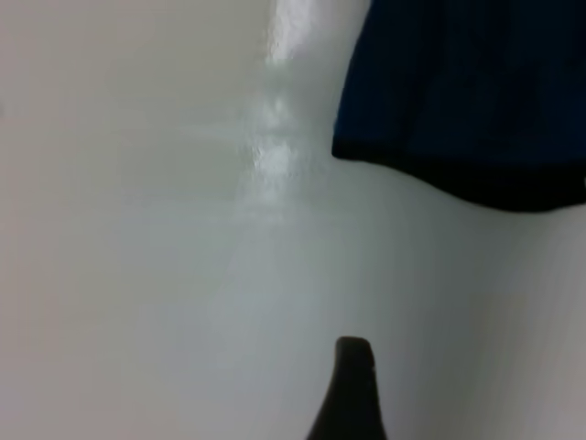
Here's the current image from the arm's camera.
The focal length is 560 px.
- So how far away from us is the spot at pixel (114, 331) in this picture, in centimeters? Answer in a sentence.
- The z-distance from the camera to the spot at pixel (114, 331) is 26.7 cm.
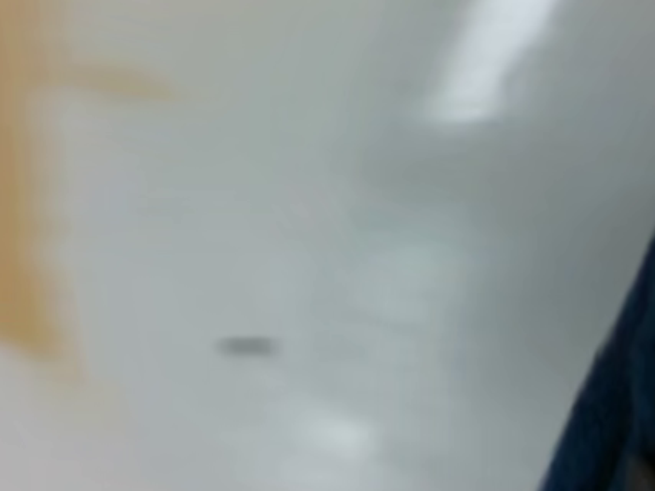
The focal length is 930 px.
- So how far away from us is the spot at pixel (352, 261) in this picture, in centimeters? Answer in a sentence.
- The z-distance from the camera to the spot at pixel (352, 261) is 13.9 cm.
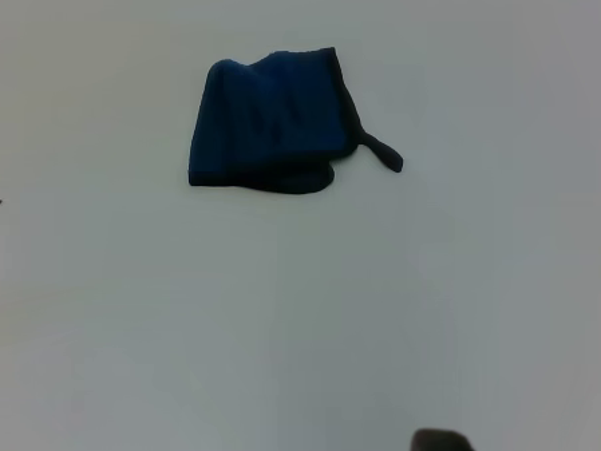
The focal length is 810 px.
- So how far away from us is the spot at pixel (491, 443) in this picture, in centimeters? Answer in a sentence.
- The z-distance from the camera to the spot at pixel (491, 443) is 48.3 cm.
